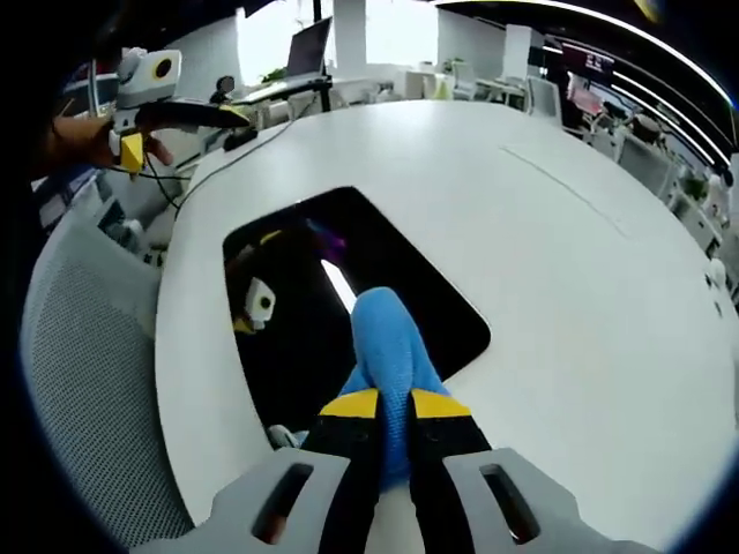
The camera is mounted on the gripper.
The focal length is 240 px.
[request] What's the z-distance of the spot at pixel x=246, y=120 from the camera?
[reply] Looks like 8.4 inches.
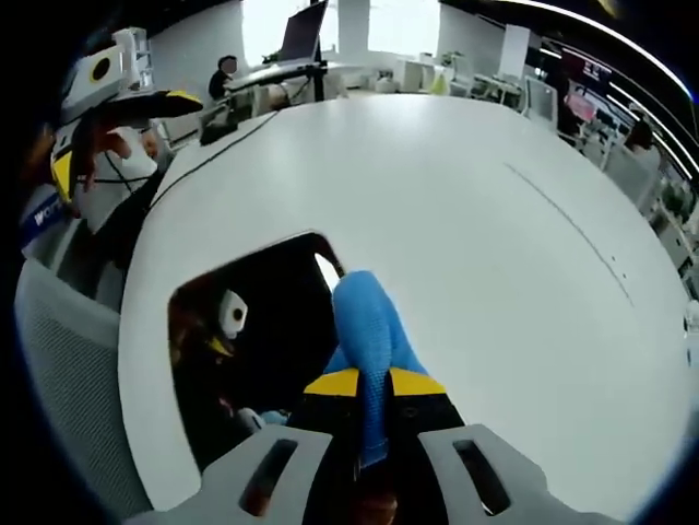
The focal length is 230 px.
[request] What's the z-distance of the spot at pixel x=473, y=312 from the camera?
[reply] Looks like 6.0 inches.
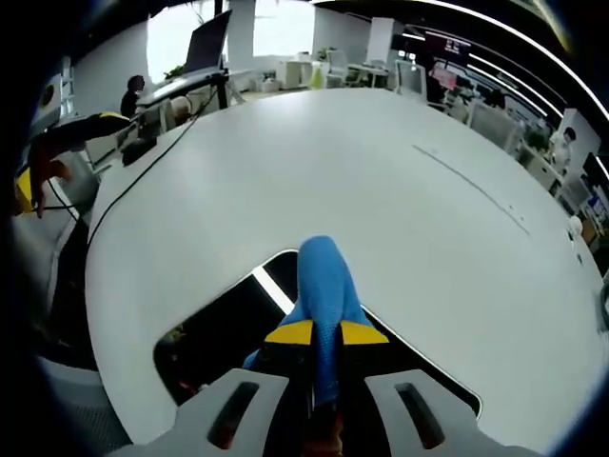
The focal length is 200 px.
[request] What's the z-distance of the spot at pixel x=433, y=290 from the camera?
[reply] Looks like 5.9 inches.
